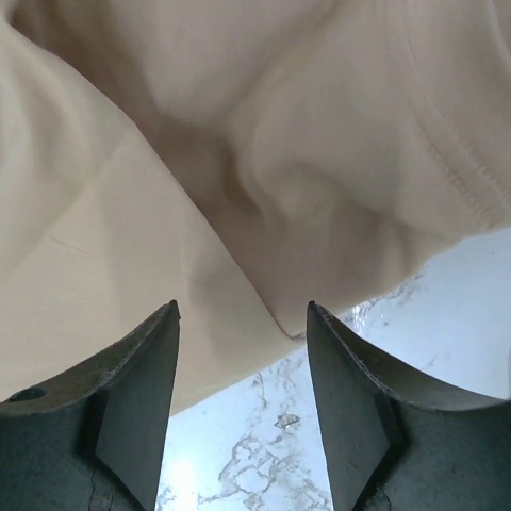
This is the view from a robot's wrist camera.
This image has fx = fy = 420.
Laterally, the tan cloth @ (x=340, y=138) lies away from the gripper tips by 3.5 cm right.
